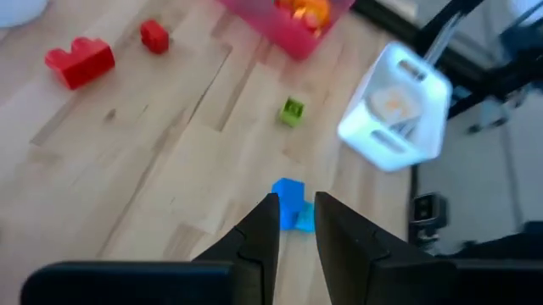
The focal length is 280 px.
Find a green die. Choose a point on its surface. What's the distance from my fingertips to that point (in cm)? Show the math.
Where the fingertips would meet: at (299, 203), depth ≈ 11.0 cm
Green die: at (291, 113), depth ≈ 41.0 cm
Forward = object depth - fingertip depth = 41.0 - 11.0 = 30.0 cm
Right of the fingertips ≈ 1.6 cm
Down from the fingertips ≈ -8.2 cm
Distance = sqrt(forward^2 + right^2 + down^2) = sqrt(30.0^2 + 1.6^2 + (-8.2)^2) = 31.1 cm
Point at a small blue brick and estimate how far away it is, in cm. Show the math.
Pixel: (287, 187)
Edges: (288, 179), (288, 229)
Apparent size = 229 - 179 = 50 px
Physical size ≈ 6.1 cm
Depth = focal length * physical size / apparent size = 280 * 6.1 / 50 = 34.2 cm
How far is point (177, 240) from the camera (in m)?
0.30
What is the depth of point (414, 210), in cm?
42.2
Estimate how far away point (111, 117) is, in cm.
32.9
